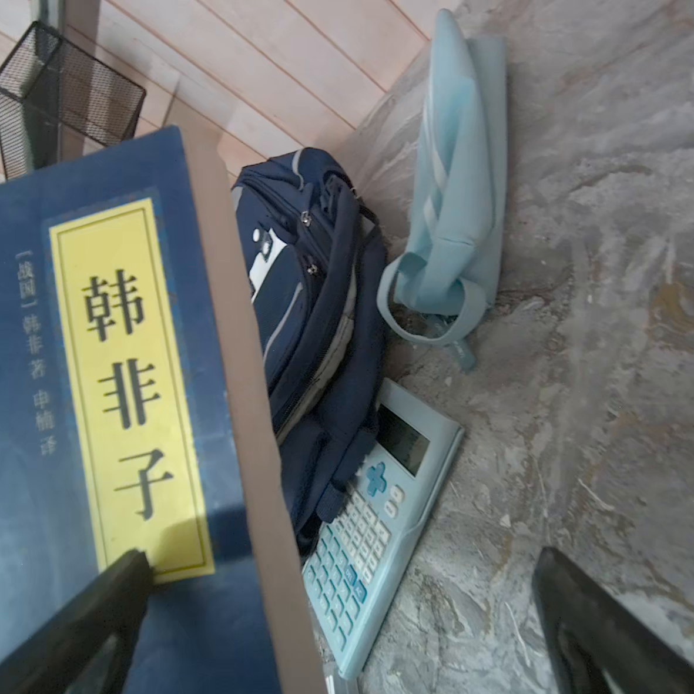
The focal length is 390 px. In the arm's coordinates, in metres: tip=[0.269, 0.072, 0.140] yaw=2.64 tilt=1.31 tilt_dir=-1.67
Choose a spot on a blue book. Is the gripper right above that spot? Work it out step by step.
Blue book: pixel (74, 449)
Spot straight below the gripper: (334, 570)
Error right in the image ~ -0.025 m
Error up in the image ~ 0.023 m
Image right, in the arm's axes = (cos(yaw), sin(yaw)) = (cos(2.64), sin(2.64)) = (-0.877, 0.481)
Image up, in the arm's axes = (-sin(yaw), cos(yaw)) = (-0.481, -0.877)
Move = error right * image right + error up * image up = -0.025 * (-0.877, 0.481) + 0.023 * (-0.481, -0.877) = (0.011, -0.032) m
Goal = tip + move = (0.269, 0.072) + (0.011, -0.032) = (0.280, 0.040) m
Length of the move = sqrt(0.011**2 + (-0.032)**2) = 0.034 m
Lined up (within 0.02 m)? 0.034 >= 0.02, so no
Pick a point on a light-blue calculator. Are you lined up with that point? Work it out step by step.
Light-blue calculator: pixel (356, 564)
Spot straight below the gripper: (334, 570)
Error right in the image ~ -0.137 m (measured parallel to the ground, though from here the point appears right of the landing spot)
Error up in the image ~ 0.027 m
Image right, in the arm's axes = (cos(yaw), sin(yaw)) = (cos(2.64), sin(2.64)) = (-0.877, 0.481)
Image up, in the arm's axes = (-sin(yaw), cos(yaw)) = (-0.481, -0.877)
Move = error right * image right + error up * image up = -0.137 * (-0.877, 0.481) + 0.027 * (-0.481, -0.877) = (0.107, -0.090) m
Goal = tip + move = (0.269, 0.072) + (0.107, -0.090) = (0.376, -0.018) m
Length of the move = sqrt(0.107**2 + (-0.090)**2) = 0.140 m
Lined up (within 0.02 m)? 0.140 >= 0.02, so no
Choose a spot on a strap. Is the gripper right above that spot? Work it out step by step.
Strap: pixel (473, 307)
Spot straight below the gripper: (334, 570)
Error right in the image ~ -0.001 m
Error up in the image ~ 0.123 m
Image right, in the arm's axes = (cos(yaw), sin(yaw)) = (cos(2.64), sin(2.64)) = (-0.877, 0.481)
Image up, in the arm's axes = (-sin(yaw), cos(yaw)) = (-0.481, -0.877)
Move = error right * image right + error up * image up = -0.001 * (-0.877, 0.481) + 0.123 * (-0.481, -0.877) = (-0.058, -0.108) m
Goal = tip + move = (0.269, 0.072) + (-0.058, -0.108) = (0.211, -0.036) m
Length of the move = sqrt((-0.058)**2 + (-0.108)**2) = 0.123 m
Lined up (within 0.02 m)? 0.123 >= 0.02, so no
